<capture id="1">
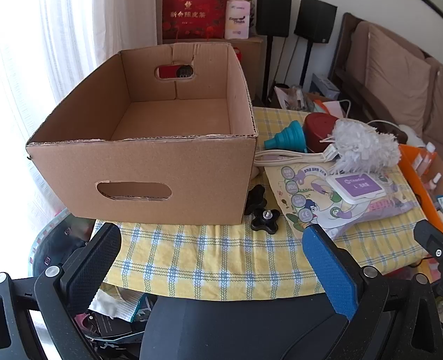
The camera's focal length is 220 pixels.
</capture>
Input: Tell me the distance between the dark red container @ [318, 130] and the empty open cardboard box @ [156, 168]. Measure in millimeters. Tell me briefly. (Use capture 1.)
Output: Around 301 mm, point to point.
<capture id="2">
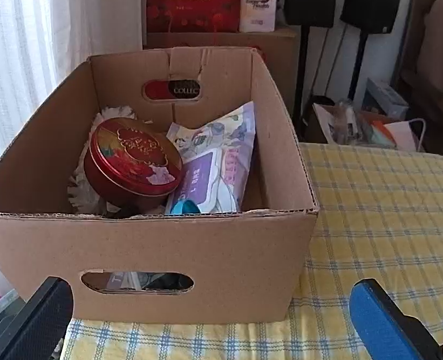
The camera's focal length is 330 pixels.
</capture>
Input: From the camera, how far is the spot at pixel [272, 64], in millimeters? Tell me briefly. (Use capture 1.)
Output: It's roughly 1038 mm from the lens.
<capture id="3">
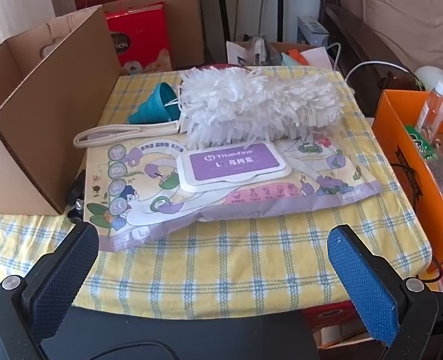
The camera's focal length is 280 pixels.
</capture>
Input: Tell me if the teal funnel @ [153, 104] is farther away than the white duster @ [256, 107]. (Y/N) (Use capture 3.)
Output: Y
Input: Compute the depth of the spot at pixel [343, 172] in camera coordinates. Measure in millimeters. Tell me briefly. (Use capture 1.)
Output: It's about 322 mm away.
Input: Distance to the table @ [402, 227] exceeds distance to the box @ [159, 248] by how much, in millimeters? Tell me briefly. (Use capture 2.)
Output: About 184 mm further away.
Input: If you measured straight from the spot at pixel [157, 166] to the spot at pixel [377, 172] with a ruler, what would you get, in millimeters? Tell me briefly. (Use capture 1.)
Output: The distance is about 393 mm.
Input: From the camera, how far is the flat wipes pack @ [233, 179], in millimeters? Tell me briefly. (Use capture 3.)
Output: Somewhere near 255 mm.
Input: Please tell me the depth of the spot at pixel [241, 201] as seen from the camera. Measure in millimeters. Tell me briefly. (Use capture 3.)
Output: Approximately 245 mm.
